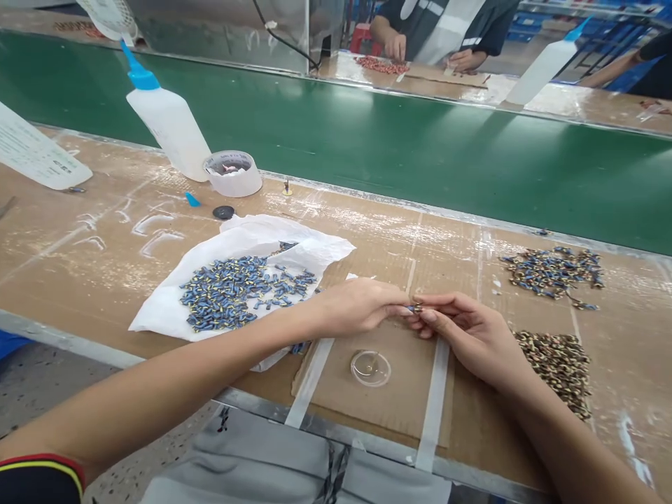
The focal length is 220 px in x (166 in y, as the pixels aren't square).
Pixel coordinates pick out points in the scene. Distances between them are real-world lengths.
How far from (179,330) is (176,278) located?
0.277 feet

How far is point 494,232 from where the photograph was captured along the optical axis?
1.292ft

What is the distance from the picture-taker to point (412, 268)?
334 millimetres

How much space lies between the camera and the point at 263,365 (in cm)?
23.9

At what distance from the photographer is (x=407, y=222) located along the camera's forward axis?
1.257 feet

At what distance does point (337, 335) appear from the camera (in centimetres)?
21.2

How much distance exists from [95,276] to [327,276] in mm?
308

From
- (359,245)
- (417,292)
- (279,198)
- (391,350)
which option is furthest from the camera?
(279,198)

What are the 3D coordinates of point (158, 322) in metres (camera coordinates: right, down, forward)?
(-0.197, 0.104, 0.235)

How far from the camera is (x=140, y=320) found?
0.765 feet

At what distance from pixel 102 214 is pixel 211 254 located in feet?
0.729

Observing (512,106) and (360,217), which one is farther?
(512,106)

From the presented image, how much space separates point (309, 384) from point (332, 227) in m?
0.269

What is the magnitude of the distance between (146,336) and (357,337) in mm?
248

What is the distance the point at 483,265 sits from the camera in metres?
0.349

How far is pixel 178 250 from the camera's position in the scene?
308mm

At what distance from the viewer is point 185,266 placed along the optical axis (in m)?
0.278

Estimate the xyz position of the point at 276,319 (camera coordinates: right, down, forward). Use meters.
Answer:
(-0.059, 0.088, 0.217)

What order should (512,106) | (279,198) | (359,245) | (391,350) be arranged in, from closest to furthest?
(391,350) < (359,245) < (279,198) < (512,106)

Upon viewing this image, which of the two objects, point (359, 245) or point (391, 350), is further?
point (359, 245)

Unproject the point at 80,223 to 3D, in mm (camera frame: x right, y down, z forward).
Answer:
(-391, -58, 316)

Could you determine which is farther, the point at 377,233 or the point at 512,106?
the point at 512,106

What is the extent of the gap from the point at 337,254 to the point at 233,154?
0.293 meters
